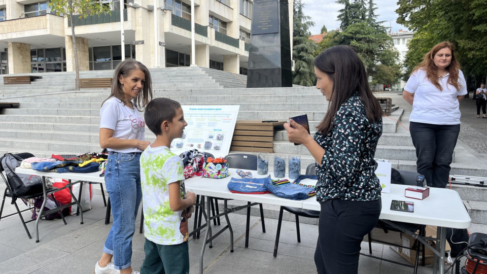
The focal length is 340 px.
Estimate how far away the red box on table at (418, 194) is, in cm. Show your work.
Opposite edges: (404, 192), (429, 193)
Actual span ≈ 18.8 cm
Span in the image = √((429 − 404)² + (193 − 192)²) = 25 px
Depth = focal length × actual span / span in the image = 340 × 18.8 / 25 = 255.7 cm
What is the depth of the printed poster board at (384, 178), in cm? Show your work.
Opposite edges: (383, 159), (382, 192)
Actual span ≈ 27.1 cm
Span in the image = √((383 − 382)² + (192 − 159)²) = 33 px
Depth = focal length × actual span / span in the image = 340 × 27.1 / 33 = 279.2 cm
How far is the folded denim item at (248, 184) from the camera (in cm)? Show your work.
Opposite edges: (227, 185), (265, 186)
Actual span ≈ 32.4 cm
Span in the image = √((265 − 227)² + (186 − 185)²) = 38 px
Depth = focal length × actual span / span in the image = 340 × 32.4 / 38 = 289.9 cm
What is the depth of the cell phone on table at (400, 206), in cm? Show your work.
Opposite edges: (390, 204), (414, 207)
Actual span ≈ 16.1 cm
Span in the image = √((414 − 390)² + (207 − 204)²) = 24 px
Depth = focal length × actual span / span in the image = 340 × 16.1 / 24 = 228.1 cm
